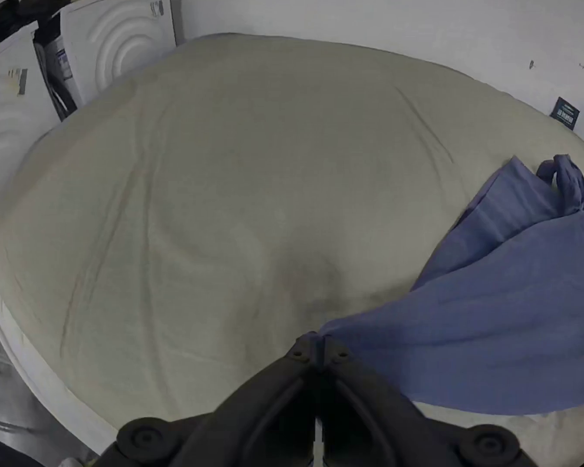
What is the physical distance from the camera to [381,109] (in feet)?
1.13

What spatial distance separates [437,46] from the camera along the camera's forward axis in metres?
0.67

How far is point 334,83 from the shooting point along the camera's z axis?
1.324ft

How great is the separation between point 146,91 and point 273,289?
524mm

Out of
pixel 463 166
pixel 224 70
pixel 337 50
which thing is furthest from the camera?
pixel 337 50

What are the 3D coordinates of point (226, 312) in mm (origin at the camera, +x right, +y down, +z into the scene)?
(-47, 55, 166)

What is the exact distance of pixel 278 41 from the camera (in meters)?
0.72

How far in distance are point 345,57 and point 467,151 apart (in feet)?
1.59

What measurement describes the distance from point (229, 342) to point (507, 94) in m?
1.24

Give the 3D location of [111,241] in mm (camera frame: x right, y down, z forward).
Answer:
(-178, 6, 202)

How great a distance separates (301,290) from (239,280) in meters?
0.05

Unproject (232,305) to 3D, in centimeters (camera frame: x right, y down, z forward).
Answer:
(-4.3, 5.1, 16.9)

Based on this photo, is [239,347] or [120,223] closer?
[239,347]

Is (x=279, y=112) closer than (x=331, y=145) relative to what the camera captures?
No

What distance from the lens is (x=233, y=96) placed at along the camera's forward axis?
369 mm

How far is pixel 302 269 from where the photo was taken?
185 mm

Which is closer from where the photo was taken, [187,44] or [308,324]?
[308,324]

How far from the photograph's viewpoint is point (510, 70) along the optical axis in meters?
0.59

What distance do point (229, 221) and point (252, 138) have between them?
0.13 m

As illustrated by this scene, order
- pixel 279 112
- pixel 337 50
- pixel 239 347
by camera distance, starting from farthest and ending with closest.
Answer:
pixel 337 50 → pixel 279 112 → pixel 239 347

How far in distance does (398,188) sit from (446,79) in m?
0.63

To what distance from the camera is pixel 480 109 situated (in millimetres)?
419

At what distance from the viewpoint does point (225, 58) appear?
1.772 feet
